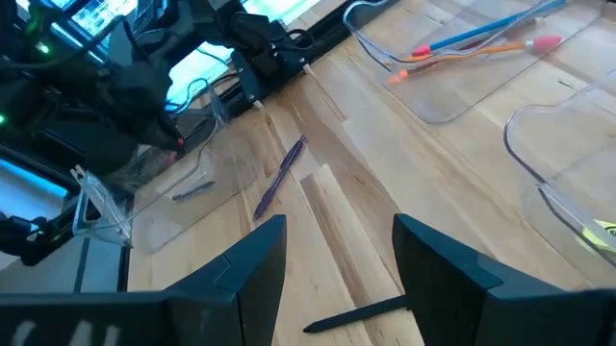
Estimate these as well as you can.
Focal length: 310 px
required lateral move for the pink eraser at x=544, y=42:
right
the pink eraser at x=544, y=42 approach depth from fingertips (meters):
0.288
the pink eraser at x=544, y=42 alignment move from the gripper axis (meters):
right: 0.253, up: 0.072
